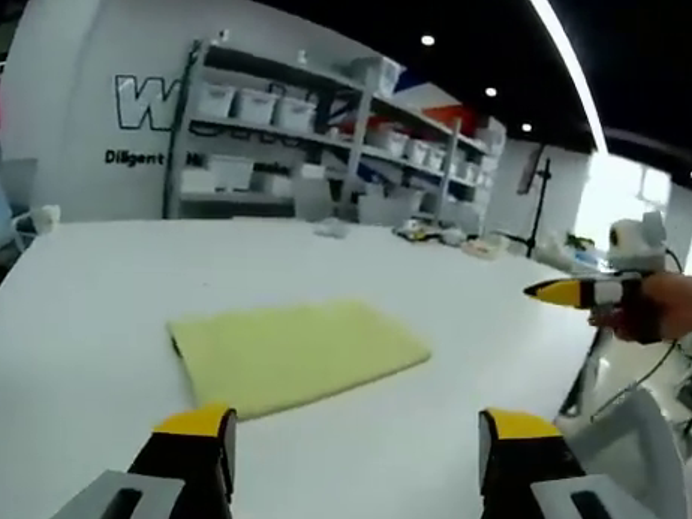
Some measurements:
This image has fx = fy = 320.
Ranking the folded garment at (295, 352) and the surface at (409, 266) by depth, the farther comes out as the surface at (409, 266).
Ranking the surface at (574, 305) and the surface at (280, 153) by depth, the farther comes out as the surface at (280, 153).
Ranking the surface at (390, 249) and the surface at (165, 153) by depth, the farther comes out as the surface at (165, 153).
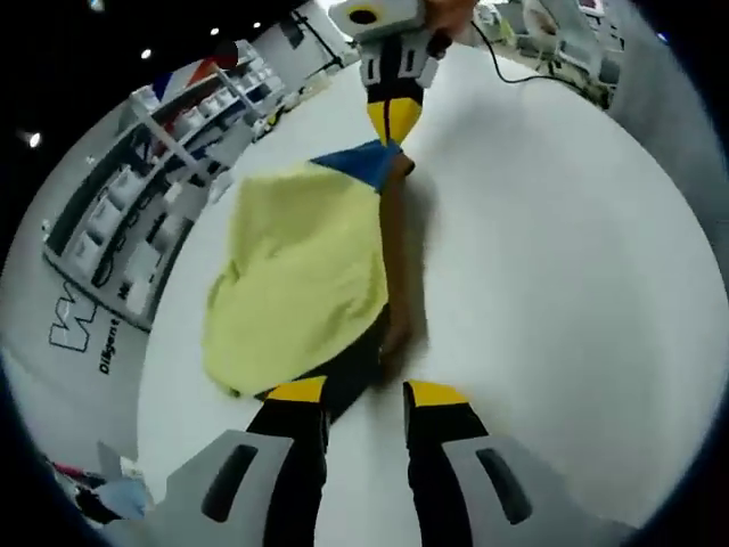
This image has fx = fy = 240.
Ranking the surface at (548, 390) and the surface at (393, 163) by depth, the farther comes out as the surface at (393, 163).
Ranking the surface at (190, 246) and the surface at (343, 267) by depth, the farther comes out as the surface at (190, 246).
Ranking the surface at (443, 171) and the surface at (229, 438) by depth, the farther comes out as the surface at (443, 171).
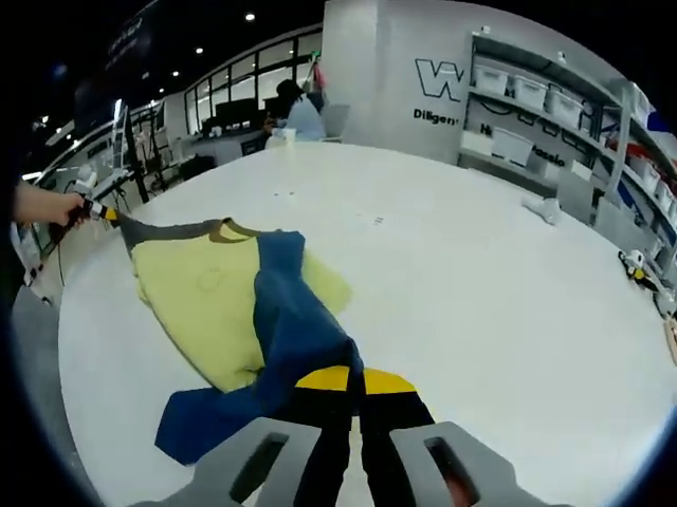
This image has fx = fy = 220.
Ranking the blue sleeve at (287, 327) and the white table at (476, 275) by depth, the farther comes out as the white table.
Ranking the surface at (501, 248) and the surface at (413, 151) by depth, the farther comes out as the surface at (413, 151).
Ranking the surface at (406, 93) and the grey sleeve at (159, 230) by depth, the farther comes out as the surface at (406, 93).
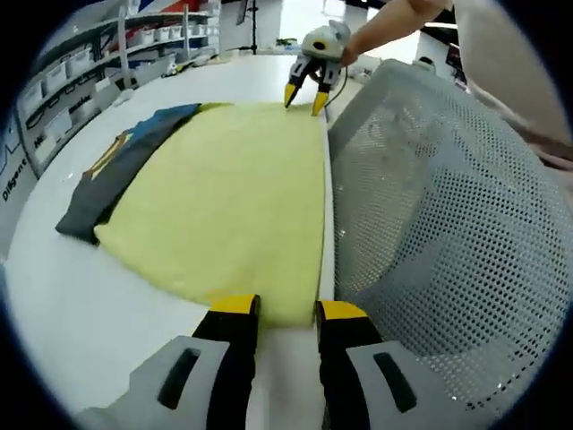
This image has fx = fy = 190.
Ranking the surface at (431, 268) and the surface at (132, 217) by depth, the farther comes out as the surface at (132, 217).
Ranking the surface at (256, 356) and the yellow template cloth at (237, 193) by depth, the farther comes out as the yellow template cloth at (237, 193).
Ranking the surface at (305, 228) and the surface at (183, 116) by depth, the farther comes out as the surface at (183, 116).
